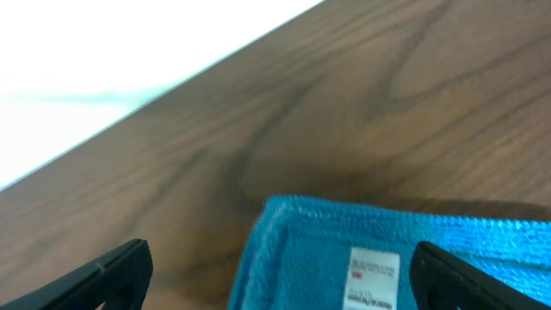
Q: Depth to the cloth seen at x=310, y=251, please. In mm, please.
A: 140 millimeters
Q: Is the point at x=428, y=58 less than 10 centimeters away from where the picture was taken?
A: no
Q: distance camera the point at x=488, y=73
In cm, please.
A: 16.7 centimeters
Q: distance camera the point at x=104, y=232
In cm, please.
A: 17.0 centimeters
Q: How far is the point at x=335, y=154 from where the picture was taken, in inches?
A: 6.4 inches
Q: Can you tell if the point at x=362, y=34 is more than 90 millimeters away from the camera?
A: yes
